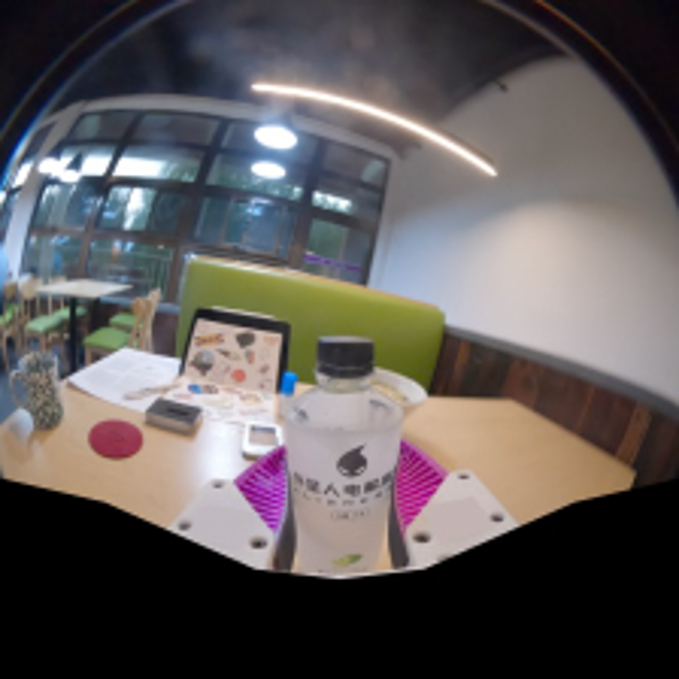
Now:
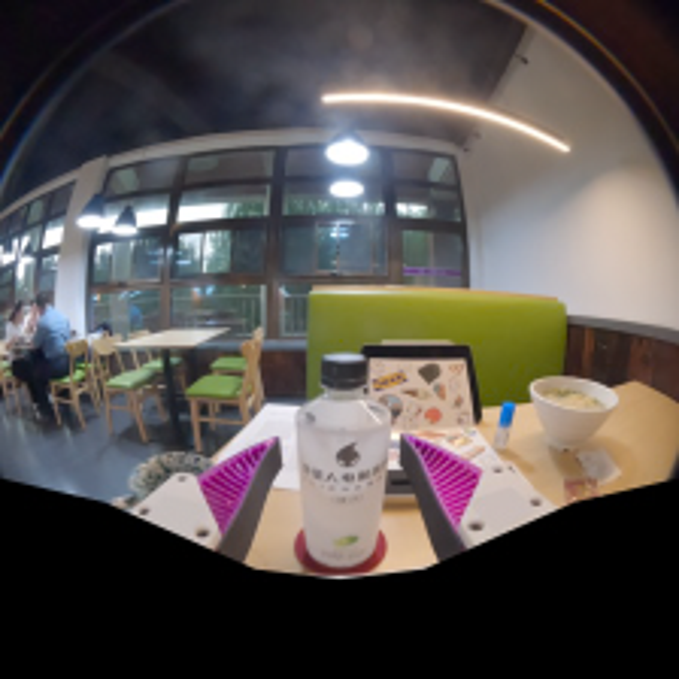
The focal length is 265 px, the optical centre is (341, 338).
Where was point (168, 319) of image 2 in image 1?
[83, 269]
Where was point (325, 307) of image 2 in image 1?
[203, 276]
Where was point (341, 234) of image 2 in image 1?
[254, 212]
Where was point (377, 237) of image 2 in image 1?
[287, 221]
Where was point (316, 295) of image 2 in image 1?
[197, 263]
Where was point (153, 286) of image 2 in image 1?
[78, 234]
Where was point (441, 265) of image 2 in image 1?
[345, 259]
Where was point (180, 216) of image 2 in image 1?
[118, 169]
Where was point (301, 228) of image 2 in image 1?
[219, 199]
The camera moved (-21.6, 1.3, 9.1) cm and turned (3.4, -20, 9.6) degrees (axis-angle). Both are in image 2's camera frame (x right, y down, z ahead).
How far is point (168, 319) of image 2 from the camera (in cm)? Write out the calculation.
In image 1: (83, 269)
Lens distortion: too large to triangulate
Estimated depth: about 269.4 cm
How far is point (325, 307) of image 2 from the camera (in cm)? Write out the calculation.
In image 1: (203, 276)
Lens distortion: too large to triangulate
Estimated depth: about 122.2 cm
